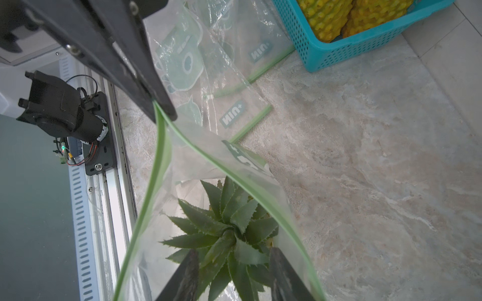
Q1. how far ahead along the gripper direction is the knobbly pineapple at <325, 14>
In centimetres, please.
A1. 34.3 cm

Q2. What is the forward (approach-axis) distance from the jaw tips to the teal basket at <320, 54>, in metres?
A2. 0.315 m

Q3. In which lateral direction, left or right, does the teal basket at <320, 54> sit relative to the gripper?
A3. right

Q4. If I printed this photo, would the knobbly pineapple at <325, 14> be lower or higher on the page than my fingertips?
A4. higher

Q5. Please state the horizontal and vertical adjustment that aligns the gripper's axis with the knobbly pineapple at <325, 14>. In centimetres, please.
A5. 17.2 cm to the right, then 17.6 cm up

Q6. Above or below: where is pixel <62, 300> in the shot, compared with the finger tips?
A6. below

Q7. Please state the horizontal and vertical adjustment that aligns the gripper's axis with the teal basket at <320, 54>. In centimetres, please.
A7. 16.5 cm to the right, then 11.2 cm up

